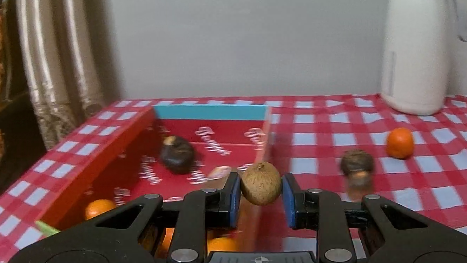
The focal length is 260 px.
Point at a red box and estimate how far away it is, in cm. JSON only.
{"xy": [110, 162], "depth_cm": 25.2}
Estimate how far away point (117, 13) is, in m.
0.535
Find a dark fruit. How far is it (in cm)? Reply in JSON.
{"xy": [177, 154], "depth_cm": 29.5}
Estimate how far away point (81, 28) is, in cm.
48.7
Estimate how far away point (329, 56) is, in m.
0.516
